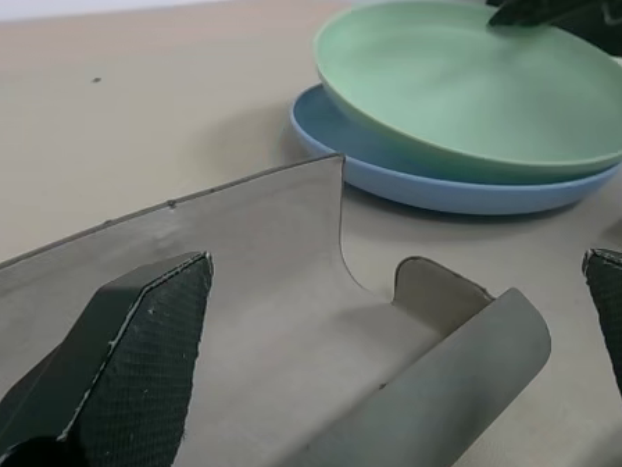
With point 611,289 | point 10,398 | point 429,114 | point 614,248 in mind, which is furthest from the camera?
point 429,114

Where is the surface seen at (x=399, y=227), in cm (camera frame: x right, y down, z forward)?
(4.2, -0.3, 25.7)

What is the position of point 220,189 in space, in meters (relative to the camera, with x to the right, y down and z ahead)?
(-0.028, -0.014, 0.173)

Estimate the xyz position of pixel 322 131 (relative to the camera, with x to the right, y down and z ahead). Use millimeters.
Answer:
(7, -60, 320)

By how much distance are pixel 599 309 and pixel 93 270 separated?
0.411 feet

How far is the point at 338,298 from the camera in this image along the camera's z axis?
21.2 cm

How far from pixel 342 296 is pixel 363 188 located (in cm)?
7.3

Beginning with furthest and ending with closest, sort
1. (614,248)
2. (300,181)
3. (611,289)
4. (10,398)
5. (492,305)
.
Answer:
(614,248) > (300,181) > (492,305) > (611,289) > (10,398)

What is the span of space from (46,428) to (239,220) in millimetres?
126

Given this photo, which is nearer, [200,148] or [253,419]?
[253,419]

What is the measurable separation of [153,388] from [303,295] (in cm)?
13.4

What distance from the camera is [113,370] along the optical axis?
0.067m

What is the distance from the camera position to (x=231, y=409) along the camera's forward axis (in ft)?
0.551

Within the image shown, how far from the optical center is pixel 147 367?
76 millimetres

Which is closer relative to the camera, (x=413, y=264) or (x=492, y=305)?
(x=492, y=305)

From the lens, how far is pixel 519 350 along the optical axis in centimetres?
15.3

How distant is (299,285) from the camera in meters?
0.211

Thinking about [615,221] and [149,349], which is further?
[615,221]

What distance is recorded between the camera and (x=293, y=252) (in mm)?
205

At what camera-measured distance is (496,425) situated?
162 millimetres

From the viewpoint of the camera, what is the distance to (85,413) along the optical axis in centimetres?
6.1

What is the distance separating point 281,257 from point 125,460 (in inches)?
5.31

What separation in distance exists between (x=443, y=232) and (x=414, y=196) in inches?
0.86
